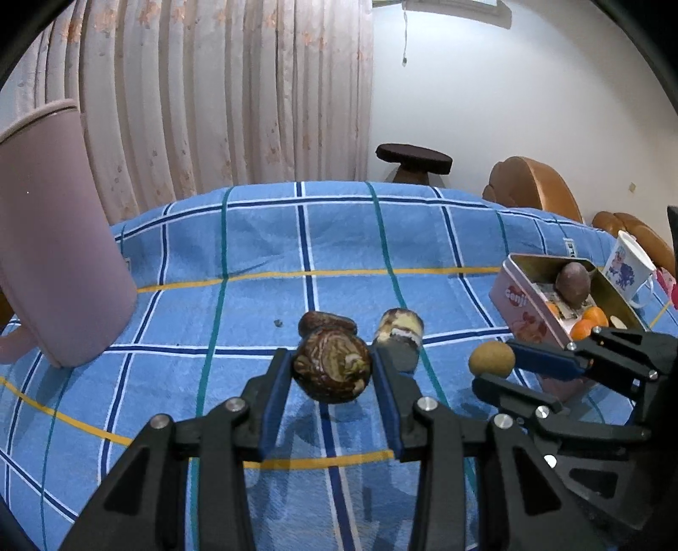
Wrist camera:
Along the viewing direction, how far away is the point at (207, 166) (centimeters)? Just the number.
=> 87.8
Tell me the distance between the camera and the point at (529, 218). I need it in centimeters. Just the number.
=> 26.0
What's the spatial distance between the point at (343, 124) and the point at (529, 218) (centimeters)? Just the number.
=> 178.7
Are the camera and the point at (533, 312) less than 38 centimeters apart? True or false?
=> true
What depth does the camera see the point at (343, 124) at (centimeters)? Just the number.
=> 163.3
